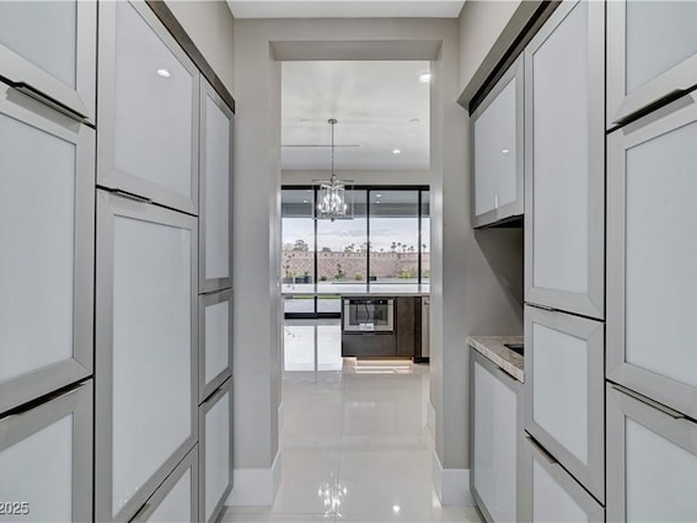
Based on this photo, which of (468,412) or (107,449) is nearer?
(107,449)

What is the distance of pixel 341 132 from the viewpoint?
5775 millimetres

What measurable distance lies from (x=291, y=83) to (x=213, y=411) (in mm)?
3174

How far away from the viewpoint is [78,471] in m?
1.05

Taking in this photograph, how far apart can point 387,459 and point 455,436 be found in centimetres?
77

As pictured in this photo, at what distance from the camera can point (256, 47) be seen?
2498mm

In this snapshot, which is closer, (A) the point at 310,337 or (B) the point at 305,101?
(B) the point at 305,101

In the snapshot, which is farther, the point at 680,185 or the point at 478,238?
the point at 478,238

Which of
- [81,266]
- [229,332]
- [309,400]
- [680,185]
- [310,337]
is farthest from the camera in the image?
[310,337]

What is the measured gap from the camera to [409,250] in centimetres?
913

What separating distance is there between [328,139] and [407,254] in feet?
12.1

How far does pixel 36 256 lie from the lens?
2.97 feet

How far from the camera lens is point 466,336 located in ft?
8.19

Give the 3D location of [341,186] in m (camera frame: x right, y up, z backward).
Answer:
(-0.10, 1.08, -6.47)

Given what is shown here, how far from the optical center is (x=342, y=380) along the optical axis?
5.03 meters

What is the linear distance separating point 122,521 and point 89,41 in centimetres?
125

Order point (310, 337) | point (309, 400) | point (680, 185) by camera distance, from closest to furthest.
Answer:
point (680, 185)
point (309, 400)
point (310, 337)

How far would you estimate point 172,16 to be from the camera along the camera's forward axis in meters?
1.62

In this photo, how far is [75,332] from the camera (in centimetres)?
104

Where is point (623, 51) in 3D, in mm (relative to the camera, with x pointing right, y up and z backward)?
(658, 502, -1063)

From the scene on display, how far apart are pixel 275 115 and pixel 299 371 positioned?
11.7 feet

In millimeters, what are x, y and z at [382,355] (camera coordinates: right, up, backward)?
(459, -1240, -5933)

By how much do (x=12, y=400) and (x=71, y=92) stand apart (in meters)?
0.66
